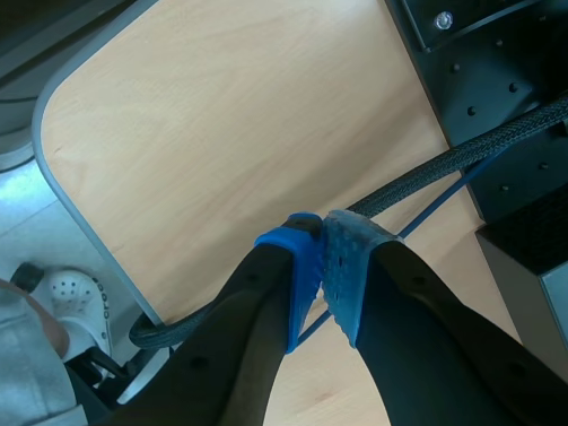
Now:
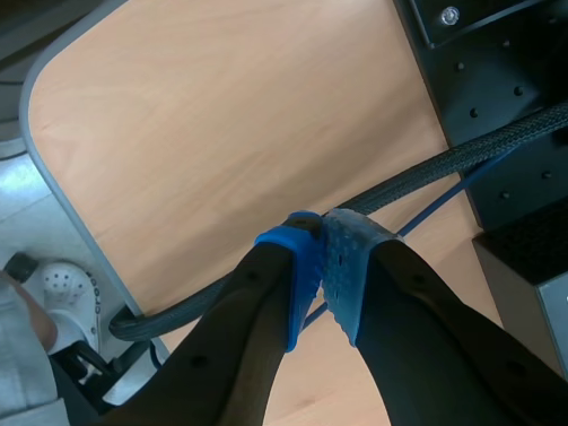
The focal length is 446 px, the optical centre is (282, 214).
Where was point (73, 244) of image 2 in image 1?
[78, 251]
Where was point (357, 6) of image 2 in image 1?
[353, 14]
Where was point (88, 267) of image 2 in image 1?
[94, 273]
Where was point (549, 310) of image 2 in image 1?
[553, 297]
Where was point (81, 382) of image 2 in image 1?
[96, 386]
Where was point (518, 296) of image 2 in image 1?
[523, 285]
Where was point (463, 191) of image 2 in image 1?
[464, 186]
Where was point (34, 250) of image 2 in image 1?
[39, 259]
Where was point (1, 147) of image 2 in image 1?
[0, 160]
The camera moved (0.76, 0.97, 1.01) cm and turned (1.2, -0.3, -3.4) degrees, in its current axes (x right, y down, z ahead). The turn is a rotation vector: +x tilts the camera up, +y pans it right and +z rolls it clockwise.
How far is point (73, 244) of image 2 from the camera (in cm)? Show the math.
Match in image 1: (78, 251)
Lens distortion: small
With the camera's turn undone = (78, 251) rotated by (-1.2, 0.3, 3.4) degrees = (78, 248)
Disparity in x = 78 − 73 = 5 px, too small to triangulate
Depth by eye ≈ 103.1 cm
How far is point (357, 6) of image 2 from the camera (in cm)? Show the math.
Match in image 1: (353, 14)
Lens distortion: small
With the camera's turn undone = (353, 14) rotated by (-1.2, 0.3, 3.4) degrees = (366, 30)
Disparity in y = 30 − 6 = 24 px
Pixels from centre = 30 − 214 = -184 px
Depth = (focal length × move down − pixels from centre × move ahead) ÷ disparity = (446 × 0.97 − (-184) × 1.01) ÷ 24 = (432.62 − (-185.84)) ÷ 24 = 618.46 ÷ 24 = 25.8 cm
